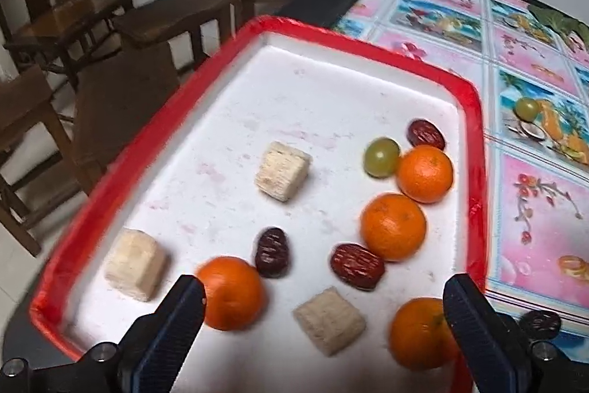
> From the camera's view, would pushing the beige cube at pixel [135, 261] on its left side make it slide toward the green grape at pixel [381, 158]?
Yes.
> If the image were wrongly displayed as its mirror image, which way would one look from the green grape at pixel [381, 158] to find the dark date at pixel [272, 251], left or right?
Right.
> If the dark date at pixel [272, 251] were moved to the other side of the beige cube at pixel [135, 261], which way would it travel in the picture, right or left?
Left.
